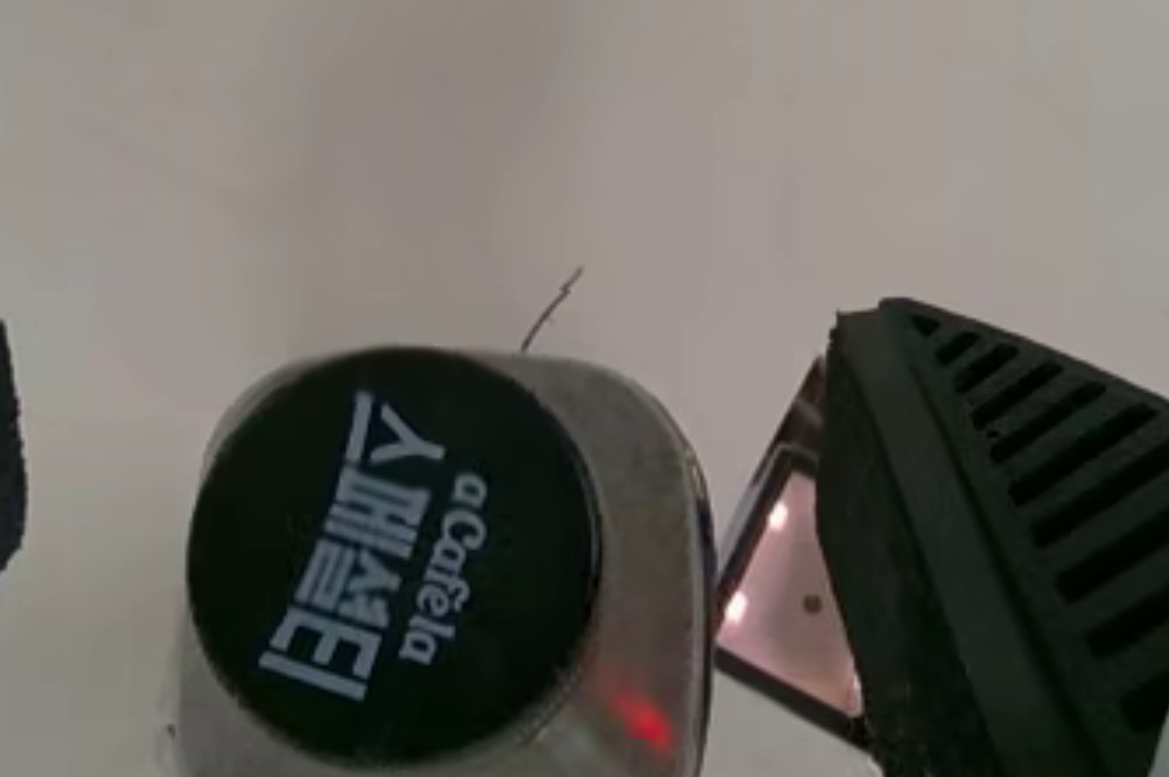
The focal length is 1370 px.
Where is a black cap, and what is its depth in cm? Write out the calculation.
Location: (390, 558)
Edges: (392, 351), (392, 764)
Size in the image = 764 - 351 = 413 px
True size ≈ 3.8 cm
Depth = focal length · true size / size in the image = 1370 · 3.8 / 413 = 12.6 cm
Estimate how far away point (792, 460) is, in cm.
29.2
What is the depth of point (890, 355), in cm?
11.2
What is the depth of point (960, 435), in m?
0.100
